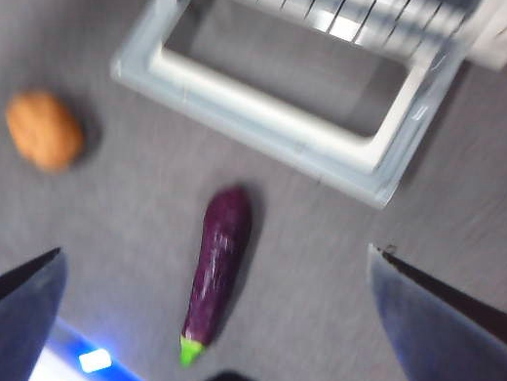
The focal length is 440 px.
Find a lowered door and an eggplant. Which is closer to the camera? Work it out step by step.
Lowered door: pixel (293, 88), depth ≈ 44.3 cm
Eggplant: pixel (215, 273), depth ≈ 39.3 cm
Compare the depths: 39.3 < 44.3
Closer to the camera: eggplant
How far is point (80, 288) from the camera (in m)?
0.45
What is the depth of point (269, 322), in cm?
40.7
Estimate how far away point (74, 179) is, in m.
0.47
